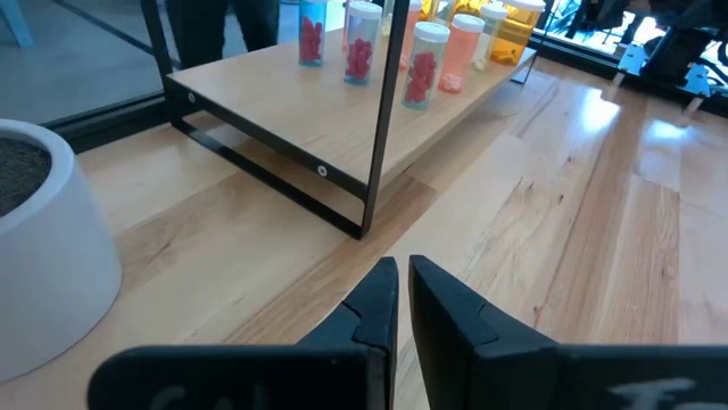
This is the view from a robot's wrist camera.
Point column 486, row 219 has a depth from the camera of 27.9 centimetres.
Of point column 300, row 180 and point column 124, row 34, the one sitting further away is point column 124, row 34.
The camera depth at point column 519, row 64 is 41.4 centimetres.
Looking at point column 64, row 185 and point column 93, row 82, what sits nearer the lens is point column 64, row 185.
From point column 300, row 180 to point column 93, row 82 it is 205.4 centimetres.
The camera sees point column 702, row 203 at a depth of 34.3 centimetres.
Point column 64, row 185 and point column 519, row 64 sit about 42.6 centimetres from each other.
